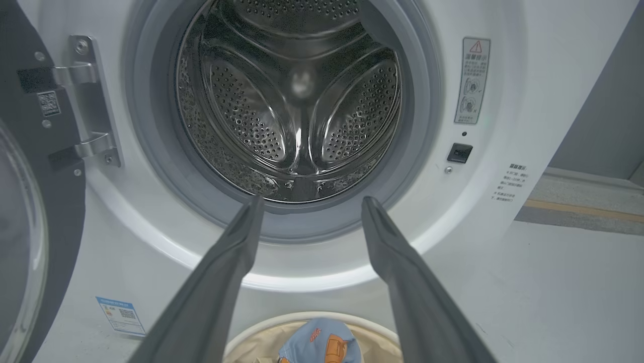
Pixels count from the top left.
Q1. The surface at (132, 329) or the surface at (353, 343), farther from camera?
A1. surface at (132, 329)

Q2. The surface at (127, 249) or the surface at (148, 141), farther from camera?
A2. surface at (127, 249)

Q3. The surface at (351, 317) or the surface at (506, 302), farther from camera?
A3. surface at (506, 302)

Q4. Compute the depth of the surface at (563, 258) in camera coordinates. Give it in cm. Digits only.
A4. 91.0

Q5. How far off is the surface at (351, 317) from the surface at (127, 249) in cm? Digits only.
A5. 34.8

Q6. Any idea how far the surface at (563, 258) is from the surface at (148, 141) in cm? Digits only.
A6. 134.8

